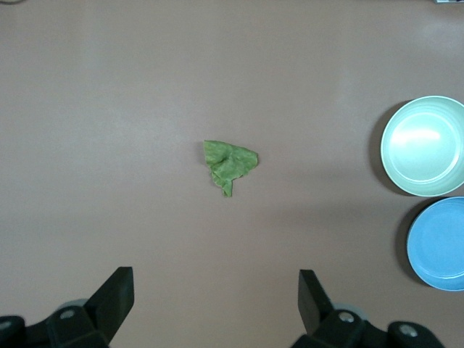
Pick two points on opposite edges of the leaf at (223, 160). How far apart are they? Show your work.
Real size ≈ 10.4 cm
Edge pixels: (203, 142), (242, 176)
Size in the image = sqrt((242 - 203)^2 + (176 - 142)^2) = 52 px
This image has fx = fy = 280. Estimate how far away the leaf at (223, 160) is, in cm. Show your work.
Depth = focal length * real size / size in the image = 280 * 10.4 / 52 = 56.0 cm
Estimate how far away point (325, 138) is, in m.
0.573
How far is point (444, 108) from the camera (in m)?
0.547
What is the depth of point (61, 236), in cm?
59.3
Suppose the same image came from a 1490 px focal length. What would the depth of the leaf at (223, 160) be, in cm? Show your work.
Depth = focal length * real size / size in the image = 1490 * 10.4 / 52 = 298.0 cm
